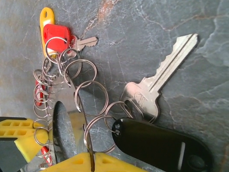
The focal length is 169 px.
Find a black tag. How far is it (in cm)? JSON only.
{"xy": [161, 148], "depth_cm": 8.1}
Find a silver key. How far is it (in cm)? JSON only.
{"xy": [157, 86], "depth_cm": 8.2}
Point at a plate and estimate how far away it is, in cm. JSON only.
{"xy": [62, 129], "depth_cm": 18.4}
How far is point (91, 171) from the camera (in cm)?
7.0
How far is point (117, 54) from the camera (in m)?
0.101
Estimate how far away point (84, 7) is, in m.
0.118
